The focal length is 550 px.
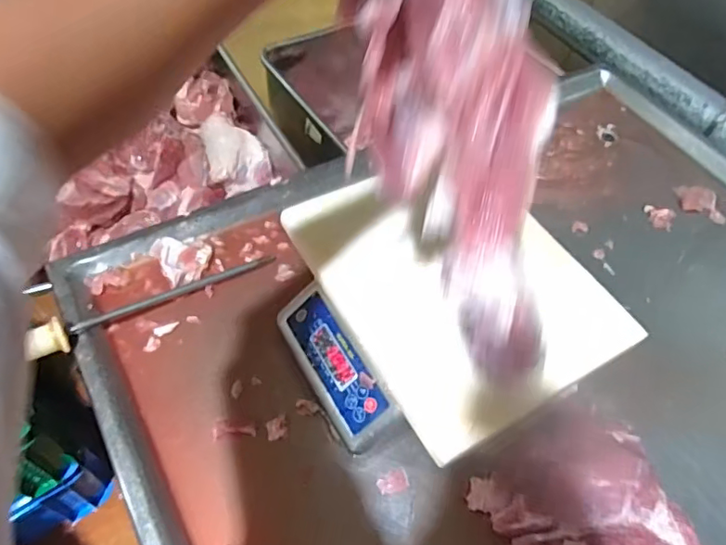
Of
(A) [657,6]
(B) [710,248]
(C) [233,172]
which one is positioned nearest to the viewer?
(B) [710,248]

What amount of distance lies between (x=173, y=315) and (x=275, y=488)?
0.934 feet

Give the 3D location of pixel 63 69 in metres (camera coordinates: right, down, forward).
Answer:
(-0.127, -0.086, 0.231)

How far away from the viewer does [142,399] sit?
2.281ft

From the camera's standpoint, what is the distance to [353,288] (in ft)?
2.125

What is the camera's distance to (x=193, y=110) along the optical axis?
1398 mm

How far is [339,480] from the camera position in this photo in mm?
657

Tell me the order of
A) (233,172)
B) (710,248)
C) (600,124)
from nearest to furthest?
(710,248) → (600,124) → (233,172)

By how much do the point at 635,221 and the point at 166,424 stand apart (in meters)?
0.804

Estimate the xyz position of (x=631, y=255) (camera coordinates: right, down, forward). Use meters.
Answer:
(0.440, -0.028, 0.892)

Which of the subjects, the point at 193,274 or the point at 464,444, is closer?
the point at 464,444

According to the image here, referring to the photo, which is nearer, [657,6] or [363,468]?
[363,468]

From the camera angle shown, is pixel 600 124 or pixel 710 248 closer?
pixel 710 248

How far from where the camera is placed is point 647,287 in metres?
0.862

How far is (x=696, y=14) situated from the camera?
4.985 ft

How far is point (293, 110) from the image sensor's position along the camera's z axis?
1.435 meters

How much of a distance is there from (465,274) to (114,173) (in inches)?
48.28

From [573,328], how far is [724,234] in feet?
1.618

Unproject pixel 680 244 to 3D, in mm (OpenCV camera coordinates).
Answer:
(530, -47, 911)

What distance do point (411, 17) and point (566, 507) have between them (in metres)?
0.530

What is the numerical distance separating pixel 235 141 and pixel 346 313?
83.5cm

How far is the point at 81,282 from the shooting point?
775 millimetres

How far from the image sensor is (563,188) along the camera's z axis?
38.26 inches
